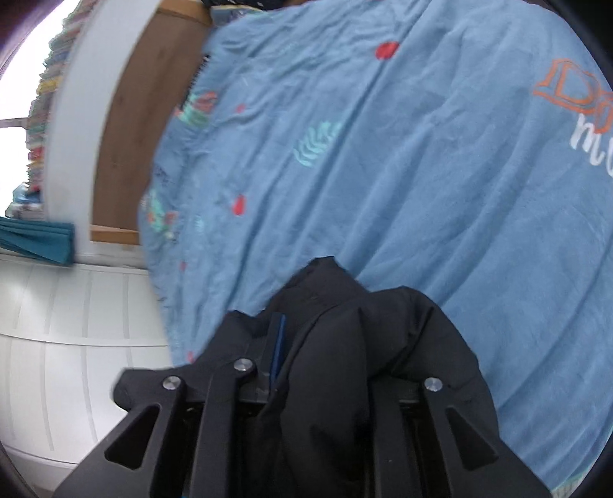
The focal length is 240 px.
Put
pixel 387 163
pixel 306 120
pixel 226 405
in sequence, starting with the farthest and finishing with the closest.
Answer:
1. pixel 306 120
2. pixel 387 163
3. pixel 226 405

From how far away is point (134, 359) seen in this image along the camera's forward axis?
3.169 feet

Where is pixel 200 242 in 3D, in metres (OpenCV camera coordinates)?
(-0.268, -0.039, 0.576)

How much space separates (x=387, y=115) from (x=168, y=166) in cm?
100.0

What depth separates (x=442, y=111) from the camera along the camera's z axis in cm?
14.9

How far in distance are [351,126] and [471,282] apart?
197 mm

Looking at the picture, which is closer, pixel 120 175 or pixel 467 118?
pixel 467 118

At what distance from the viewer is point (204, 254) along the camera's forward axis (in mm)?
547

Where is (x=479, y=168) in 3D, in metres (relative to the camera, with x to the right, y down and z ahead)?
(0.130, -0.066, 0.129)

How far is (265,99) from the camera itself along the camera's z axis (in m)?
0.379

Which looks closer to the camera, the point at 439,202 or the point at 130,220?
the point at 439,202

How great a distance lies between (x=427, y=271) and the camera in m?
0.161

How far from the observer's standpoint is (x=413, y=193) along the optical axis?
17.5 cm

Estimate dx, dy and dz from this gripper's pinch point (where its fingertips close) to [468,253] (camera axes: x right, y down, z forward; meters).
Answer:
(0.116, -0.040, 0.007)

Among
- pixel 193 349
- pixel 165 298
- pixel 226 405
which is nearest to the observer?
pixel 226 405

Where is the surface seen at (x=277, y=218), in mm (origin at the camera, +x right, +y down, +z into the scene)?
(-35, -53, 312)

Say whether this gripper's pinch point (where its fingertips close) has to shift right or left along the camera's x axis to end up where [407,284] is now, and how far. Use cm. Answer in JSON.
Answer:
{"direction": "right", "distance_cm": 8.1}

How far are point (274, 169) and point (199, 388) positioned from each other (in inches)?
12.62

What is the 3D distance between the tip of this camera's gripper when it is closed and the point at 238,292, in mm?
285

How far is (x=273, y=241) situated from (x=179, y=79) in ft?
3.797

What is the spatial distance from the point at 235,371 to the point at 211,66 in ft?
3.244

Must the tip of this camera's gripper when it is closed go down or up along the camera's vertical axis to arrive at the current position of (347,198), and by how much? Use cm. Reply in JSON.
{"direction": "up", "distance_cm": 9.6}

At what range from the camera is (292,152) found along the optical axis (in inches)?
12.02

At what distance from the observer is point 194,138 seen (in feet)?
2.490

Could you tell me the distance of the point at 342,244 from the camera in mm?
229

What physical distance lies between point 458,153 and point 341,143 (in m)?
0.131

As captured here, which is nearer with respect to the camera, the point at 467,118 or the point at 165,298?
the point at 467,118
